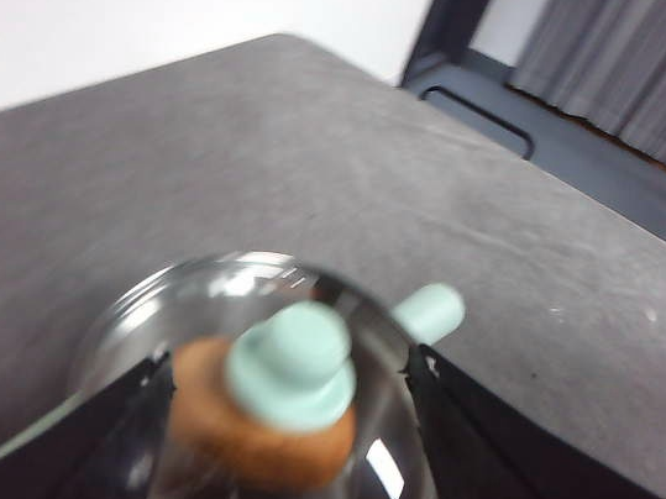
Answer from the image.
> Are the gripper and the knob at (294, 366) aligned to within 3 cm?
Nope.
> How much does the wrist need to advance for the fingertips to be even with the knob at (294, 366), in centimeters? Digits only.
6.5
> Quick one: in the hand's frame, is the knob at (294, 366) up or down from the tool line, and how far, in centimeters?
down: 4.4
